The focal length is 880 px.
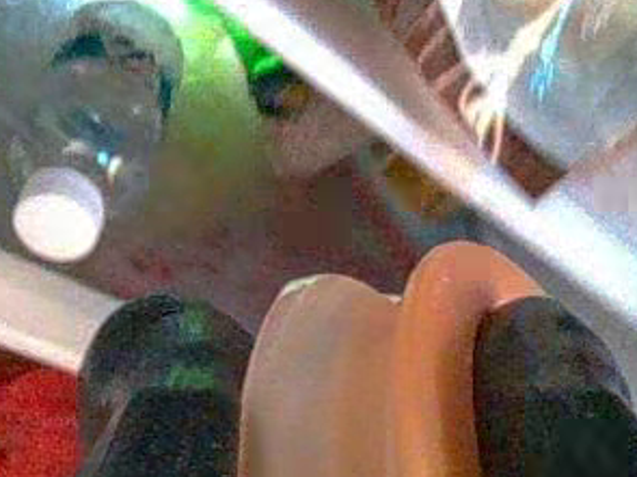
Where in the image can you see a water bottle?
(91, 121)

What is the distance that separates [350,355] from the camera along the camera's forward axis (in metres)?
0.086

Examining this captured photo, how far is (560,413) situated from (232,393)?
0.096ft

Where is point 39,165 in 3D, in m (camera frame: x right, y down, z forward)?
(-0.095, -0.025, 0.299)

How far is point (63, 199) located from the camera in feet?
0.936

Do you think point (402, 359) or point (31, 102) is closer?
point (402, 359)

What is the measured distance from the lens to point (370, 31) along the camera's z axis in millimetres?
211

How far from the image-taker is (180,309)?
0.324 ft

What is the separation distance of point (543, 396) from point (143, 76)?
0.950 ft

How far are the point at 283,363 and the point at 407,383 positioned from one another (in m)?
0.014

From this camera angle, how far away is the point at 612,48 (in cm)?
19.6

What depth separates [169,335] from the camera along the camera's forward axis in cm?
9.1

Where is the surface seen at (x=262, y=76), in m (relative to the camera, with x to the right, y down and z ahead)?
(-0.030, -0.083, 0.461)

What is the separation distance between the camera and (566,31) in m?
0.193

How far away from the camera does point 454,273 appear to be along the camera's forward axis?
0.099m

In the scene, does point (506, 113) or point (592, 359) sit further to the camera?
point (506, 113)

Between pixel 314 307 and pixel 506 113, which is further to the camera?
pixel 506 113
